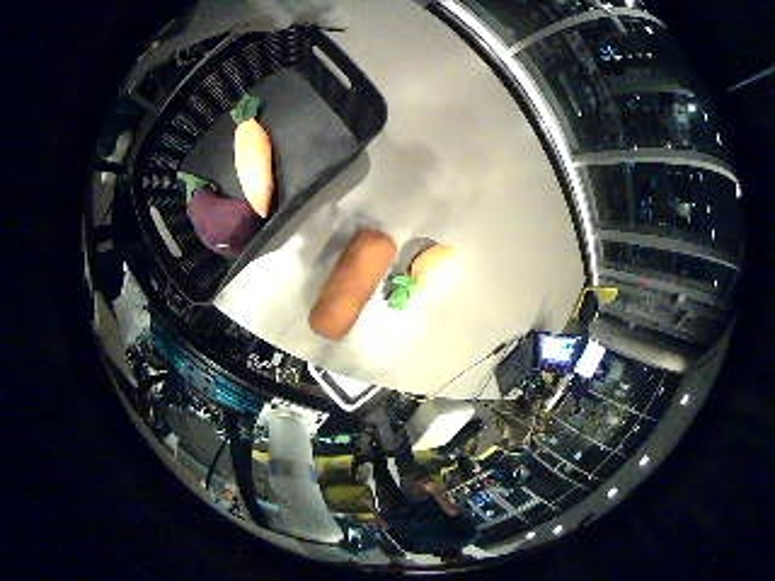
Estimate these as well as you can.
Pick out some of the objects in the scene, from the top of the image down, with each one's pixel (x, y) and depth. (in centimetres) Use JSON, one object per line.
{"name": "orange toy vegetable", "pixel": [366, 257], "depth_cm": 27.6}
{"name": "orange toy carrot", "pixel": [432, 265], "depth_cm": 32.7}

